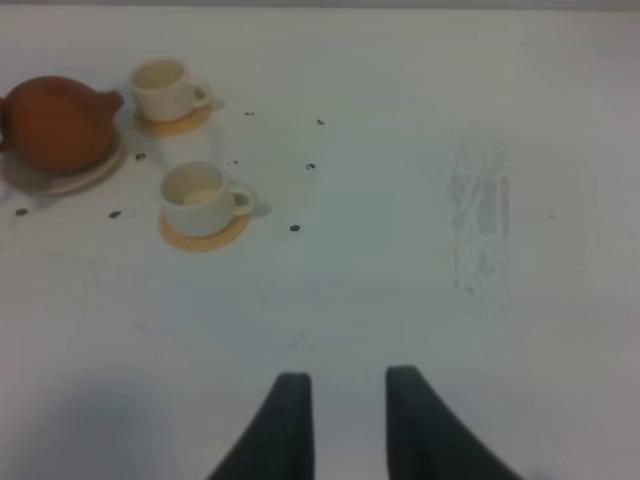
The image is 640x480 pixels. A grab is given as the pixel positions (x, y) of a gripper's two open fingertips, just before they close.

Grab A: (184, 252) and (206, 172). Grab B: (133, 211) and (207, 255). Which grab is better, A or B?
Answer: A

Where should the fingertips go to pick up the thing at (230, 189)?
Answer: [[153, 226], [264, 192]]

